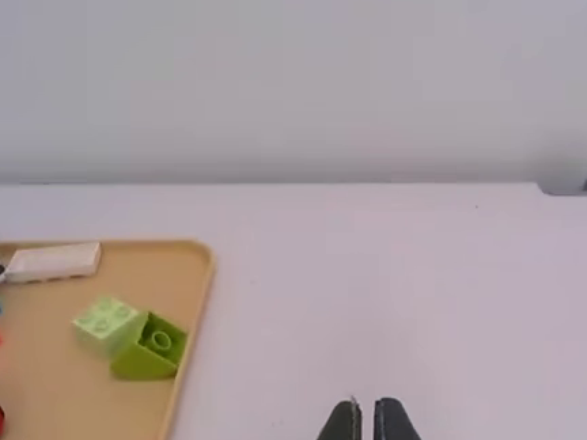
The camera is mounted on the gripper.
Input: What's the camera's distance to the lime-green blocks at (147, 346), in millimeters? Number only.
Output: 341
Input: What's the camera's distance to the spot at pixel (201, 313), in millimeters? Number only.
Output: 395
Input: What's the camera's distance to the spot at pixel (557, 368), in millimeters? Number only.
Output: 330
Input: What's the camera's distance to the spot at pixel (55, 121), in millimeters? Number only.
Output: 587
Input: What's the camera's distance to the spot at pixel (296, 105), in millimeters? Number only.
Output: 557
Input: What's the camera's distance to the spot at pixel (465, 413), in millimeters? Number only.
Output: 307
